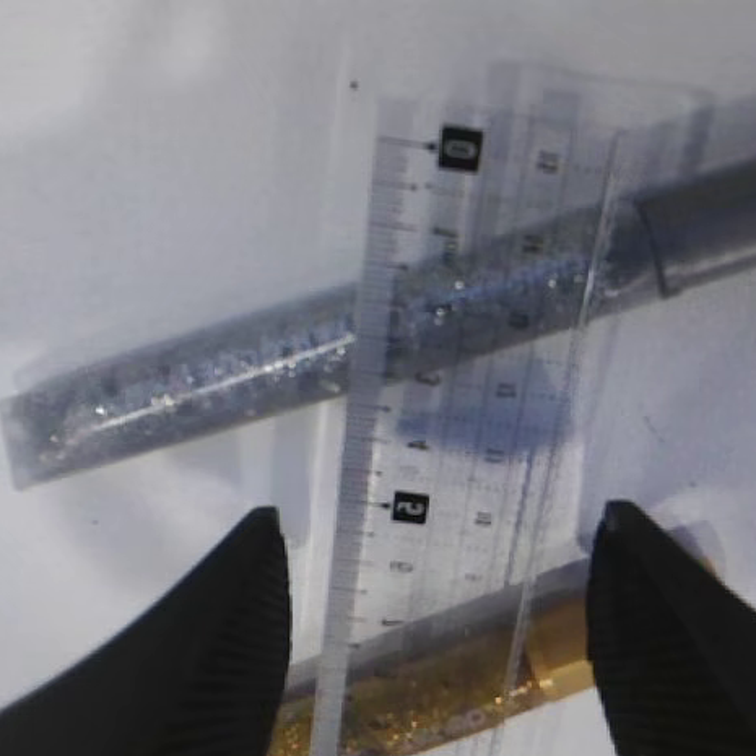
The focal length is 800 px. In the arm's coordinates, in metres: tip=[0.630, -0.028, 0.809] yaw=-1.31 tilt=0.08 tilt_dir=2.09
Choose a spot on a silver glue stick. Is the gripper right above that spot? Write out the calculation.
Silver glue stick: at (456, 311)
Where the gripper would land: (434, 527)
Error right in the image ~ 0.003 m
Error up in the image ~ 0.035 m
Image right, in the arm's axes = (cos(yaw), sin(yaw)) = (cos(-1.31), sin(-1.31)) = (0.258, -0.966)
Image up, in the arm's axes = (-sin(yaw), cos(yaw)) = (0.966, 0.258)
Move = error right * image right + error up * image up = 0.003 * (0.258, -0.966) + 0.035 * (0.966, 0.258) = (0.035, 0.006) m
New position = tip + move = (0.630, -0.028) + (0.035, 0.006) = (0.665, -0.022) m
Distance to move = sqrt(0.035**2 + 0.006**2) = 0.036 m
Lined up (within 0.02 m)? 0.036 >= 0.02, so no
